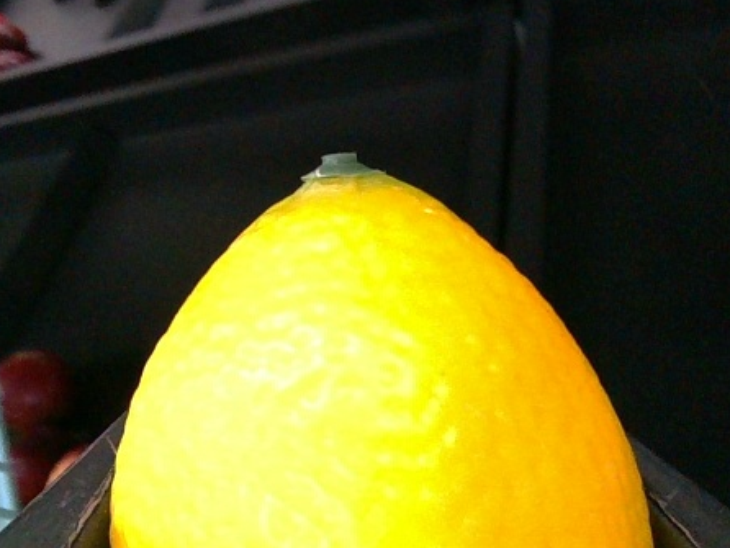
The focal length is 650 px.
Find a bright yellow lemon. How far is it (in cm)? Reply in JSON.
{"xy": [383, 437], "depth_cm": 6.1}
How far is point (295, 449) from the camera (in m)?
0.062
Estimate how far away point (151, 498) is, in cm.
6.8
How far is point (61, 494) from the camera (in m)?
0.073
